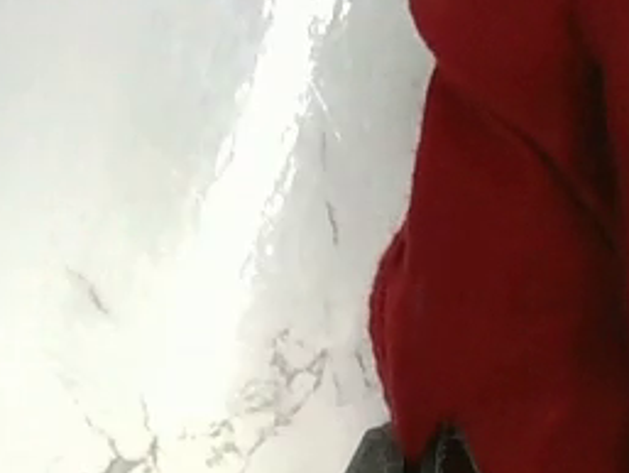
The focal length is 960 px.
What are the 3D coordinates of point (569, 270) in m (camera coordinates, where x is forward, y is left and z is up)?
(0.159, -0.043, -0.006)

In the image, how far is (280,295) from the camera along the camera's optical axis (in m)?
0.19

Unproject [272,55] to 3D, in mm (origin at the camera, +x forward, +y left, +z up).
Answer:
(173, 7, 31)

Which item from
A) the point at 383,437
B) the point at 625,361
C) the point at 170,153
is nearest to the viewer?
the point at 383,437

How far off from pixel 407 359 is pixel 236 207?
0.155ft

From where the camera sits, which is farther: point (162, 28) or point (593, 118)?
point (162, 28)

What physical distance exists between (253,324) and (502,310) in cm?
5.3

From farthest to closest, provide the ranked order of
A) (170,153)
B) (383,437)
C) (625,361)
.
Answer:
(170,153) → (625,361) → (383,437)

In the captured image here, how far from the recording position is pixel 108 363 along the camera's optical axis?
0.20m

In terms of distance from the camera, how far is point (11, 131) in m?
0.18

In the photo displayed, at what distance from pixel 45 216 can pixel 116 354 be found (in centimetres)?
3.0

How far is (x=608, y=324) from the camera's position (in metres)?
0.16

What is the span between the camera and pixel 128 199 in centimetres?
18.5

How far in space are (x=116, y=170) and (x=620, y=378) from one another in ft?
0.33

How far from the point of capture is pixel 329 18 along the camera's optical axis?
0.17 m

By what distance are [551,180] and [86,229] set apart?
88 millimetres

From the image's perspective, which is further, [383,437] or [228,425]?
[228,425]

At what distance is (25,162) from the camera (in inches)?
7.34

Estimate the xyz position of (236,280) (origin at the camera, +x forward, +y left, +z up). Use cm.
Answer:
(18.7, 1.5, -0.9)

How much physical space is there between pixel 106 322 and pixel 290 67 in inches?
2.47

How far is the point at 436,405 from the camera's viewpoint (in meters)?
0.16

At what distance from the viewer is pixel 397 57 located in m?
0.17
